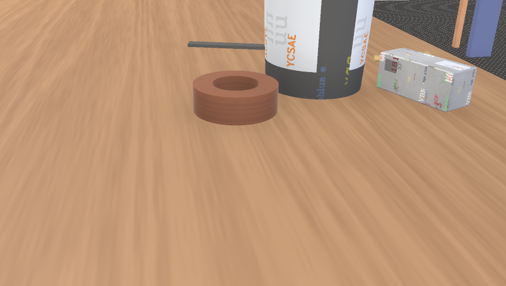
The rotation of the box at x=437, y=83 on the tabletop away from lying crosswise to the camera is 56°.
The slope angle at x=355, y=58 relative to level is 87°.
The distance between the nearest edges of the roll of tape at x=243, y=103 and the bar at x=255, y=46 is 136 mm.
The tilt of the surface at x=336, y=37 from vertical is 2°.
